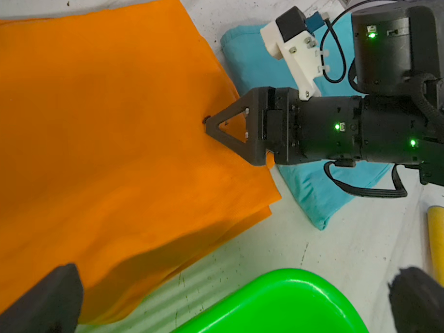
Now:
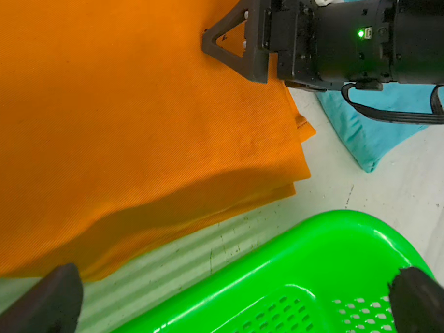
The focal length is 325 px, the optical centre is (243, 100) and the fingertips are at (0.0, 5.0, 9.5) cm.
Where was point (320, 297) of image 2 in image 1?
out of view
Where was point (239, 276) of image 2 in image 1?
[198, 330]
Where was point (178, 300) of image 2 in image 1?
out of view
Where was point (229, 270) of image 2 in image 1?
[190, 326]
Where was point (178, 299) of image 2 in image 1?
out of view
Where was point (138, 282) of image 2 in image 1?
out of view
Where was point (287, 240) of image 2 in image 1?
[241, 297]
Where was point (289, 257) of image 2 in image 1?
[242, 311]
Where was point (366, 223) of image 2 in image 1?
[314, 282]
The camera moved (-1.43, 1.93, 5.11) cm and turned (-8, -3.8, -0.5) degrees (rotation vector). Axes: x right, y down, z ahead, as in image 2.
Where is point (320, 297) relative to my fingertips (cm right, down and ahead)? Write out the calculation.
Same point in image 1: out of view, so can't triangulate
Estimated depth ≈ 27.0 cm
Right of the camera ≈ 6.4 cm
Down from the camera ≈ 15.3 cm
From the fingertips = (right, down, depth) − fingertips = (6.4, 15.3, 27.0) − (0.0, 5.0, 9.5) = (6.4, 10.3, 17.5) cm
Between the fingers? no
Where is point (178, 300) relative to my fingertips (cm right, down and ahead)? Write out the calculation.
Same point in image 1: out of view, so can't triangulate
Estimated depth ≈ 16.0 cm
Right of the camera ≈ -3.2 cm
Down from the camera ≈ 9.2 cm
From the fingertips = (right, down, depth) − fingertips = (-3.2, 9.2, 16.0) − (0.0, 5.0, 9.5) = (-3.2, 4.2, 6.5) cm
Between the fingers? no
